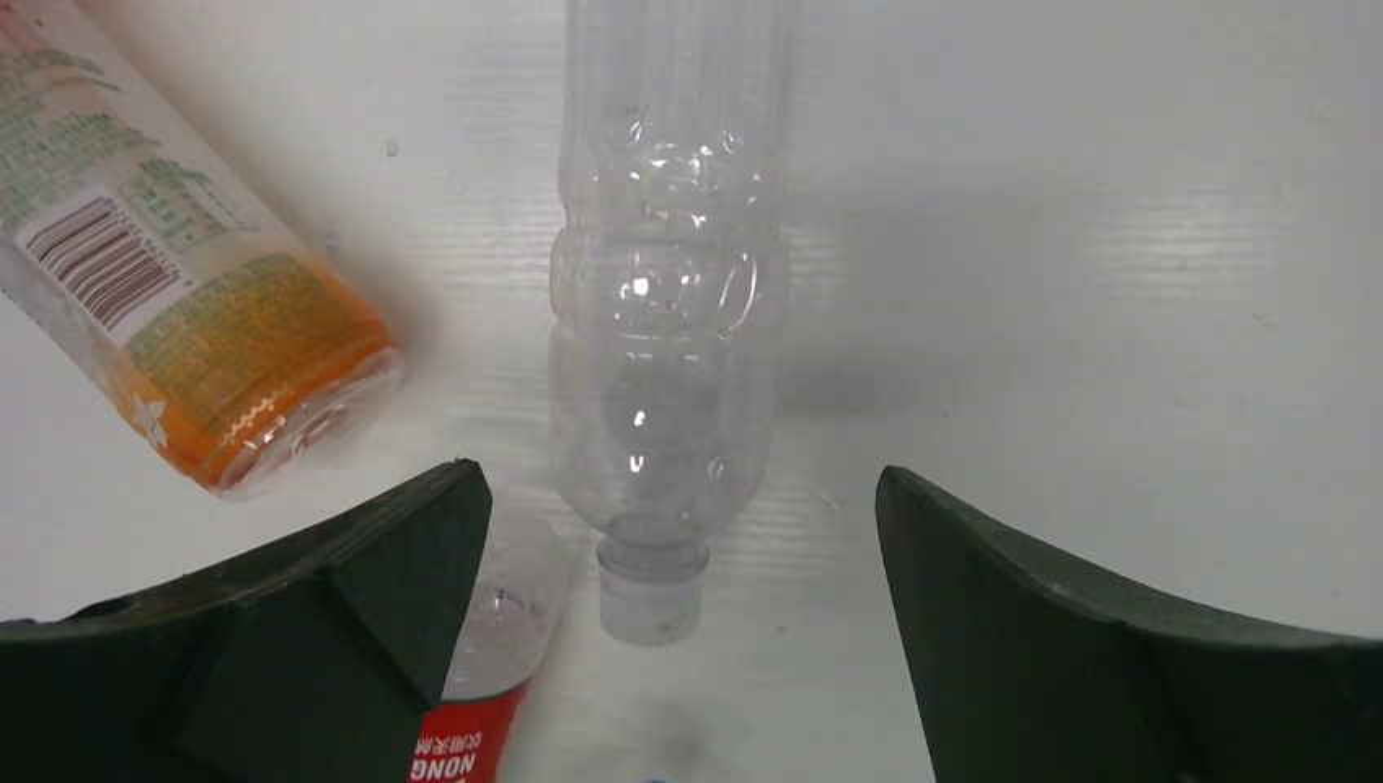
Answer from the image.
What's the barcode's width?
1. 2.7 cm
2. 4.1 cm
1.
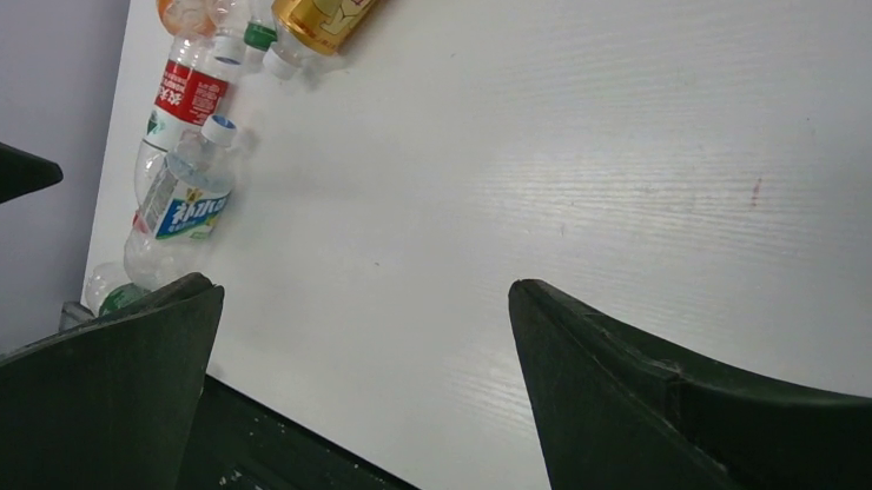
What's the bottle at pixel (x=176, y=216)'s width?
1. 10.3 cm
2. 6.9 cm
2.
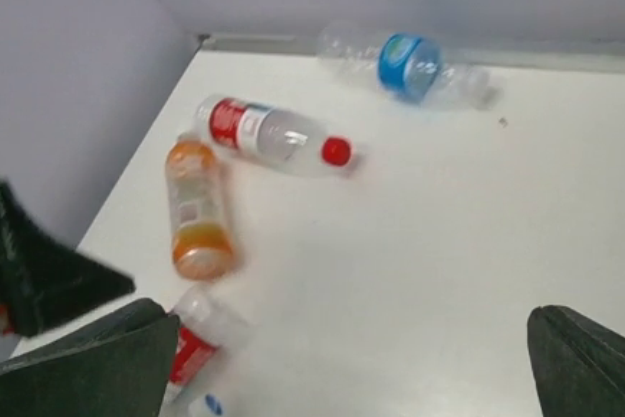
What's the orange bottle's width?
1. 9.9 cm
2. 5.9 cm
2.
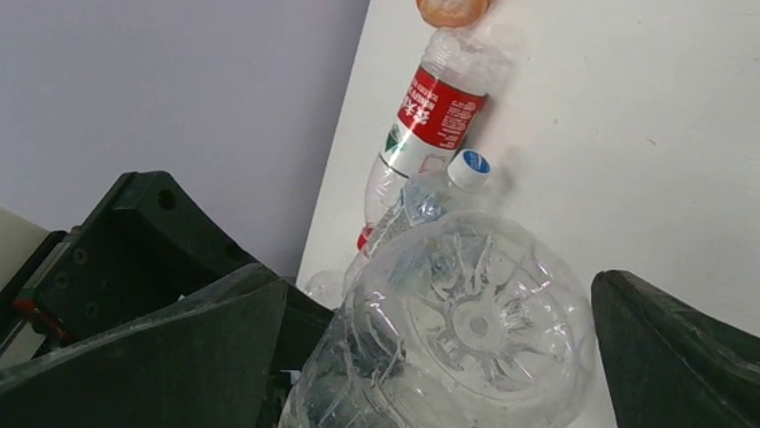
What's the label at pixel (x=438, y=110)'s width?
1. 11.0 cm
2. 6.0 cm
2.
